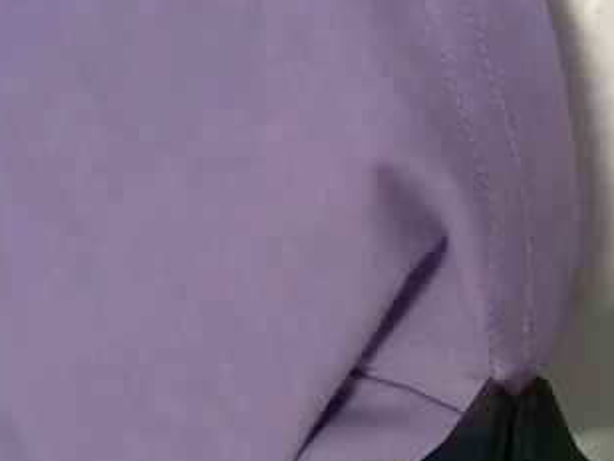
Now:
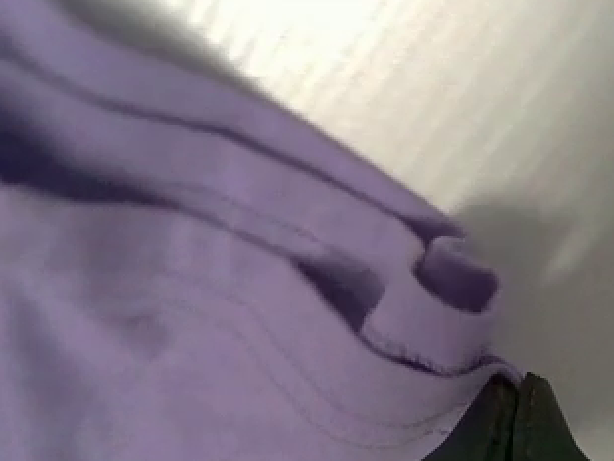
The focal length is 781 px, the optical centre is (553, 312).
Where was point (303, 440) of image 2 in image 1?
[428, 166]
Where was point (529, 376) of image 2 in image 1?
on the gripper
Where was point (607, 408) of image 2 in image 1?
out of view
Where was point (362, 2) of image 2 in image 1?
out of view
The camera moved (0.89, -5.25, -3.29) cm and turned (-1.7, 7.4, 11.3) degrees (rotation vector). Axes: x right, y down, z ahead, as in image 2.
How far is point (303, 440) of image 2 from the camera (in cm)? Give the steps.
Match in image 1: (428, 166)
Lens distortion: small
With the camera's turn undone = (428, 166) rotated by (1.7, -7.4, -11.3) degrees = (291, 175)
Parallax in y = 175 - 440 = -265 px
Pixels from centre = 175 - 312 = -137 px
Depth = (focal length × move down - pixels from centre × move ahead) / parallax = (781 × (-5.25) - (-137) × (-3.29)) / (-265) = (-4100.25 - 450.73) / (-265) = -4550.98 / (-265) = 17.2 cm
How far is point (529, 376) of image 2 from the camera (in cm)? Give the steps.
Match in image 1: it moves with the camera, so can't triangulate
Depth by eye ≈ 14.6 cm
